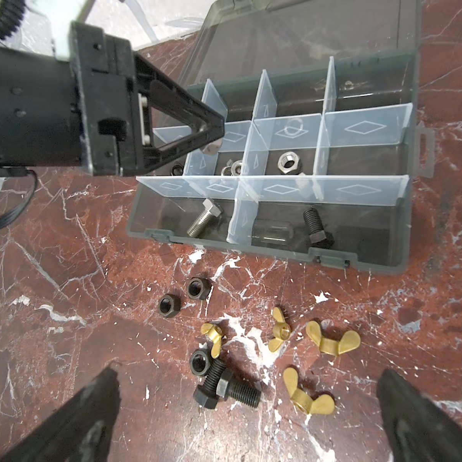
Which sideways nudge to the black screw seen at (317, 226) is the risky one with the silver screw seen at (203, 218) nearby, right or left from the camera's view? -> left
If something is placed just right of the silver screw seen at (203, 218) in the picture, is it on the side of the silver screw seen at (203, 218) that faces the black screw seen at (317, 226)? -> yes
